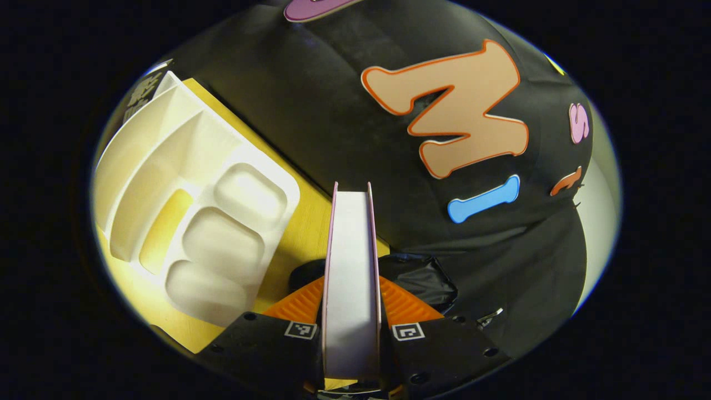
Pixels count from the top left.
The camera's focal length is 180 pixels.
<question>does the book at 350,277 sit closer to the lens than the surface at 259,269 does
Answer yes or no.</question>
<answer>Yes</answer>
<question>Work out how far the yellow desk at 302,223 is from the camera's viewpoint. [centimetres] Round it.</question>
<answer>That's 48 centimetres.</answer>
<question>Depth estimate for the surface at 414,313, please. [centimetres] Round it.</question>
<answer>About 8 centimetres from the camera.</answer>
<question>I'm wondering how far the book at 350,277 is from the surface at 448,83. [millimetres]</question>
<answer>About 345 millimetres, straight-line.</answer>
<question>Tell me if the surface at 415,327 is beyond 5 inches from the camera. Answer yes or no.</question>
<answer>No</answer>
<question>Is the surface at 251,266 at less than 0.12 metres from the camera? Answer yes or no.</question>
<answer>No</answer>
